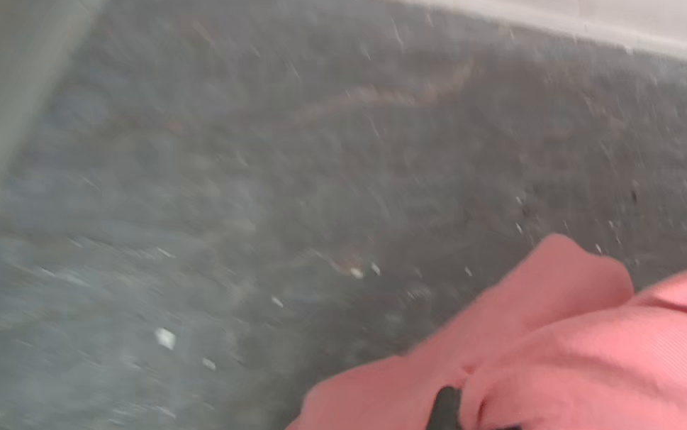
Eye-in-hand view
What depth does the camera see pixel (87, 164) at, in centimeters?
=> 42.4 centimeters.
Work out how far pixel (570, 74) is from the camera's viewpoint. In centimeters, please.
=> Close to 43.6 centimeters.
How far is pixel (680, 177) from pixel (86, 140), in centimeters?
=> Somewhere around 51.1 centimeters.
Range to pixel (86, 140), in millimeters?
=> I'd say 431 millimeters.
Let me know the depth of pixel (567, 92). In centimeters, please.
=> 42.9 centimeters from the camera.
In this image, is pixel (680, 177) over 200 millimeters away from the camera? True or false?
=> true
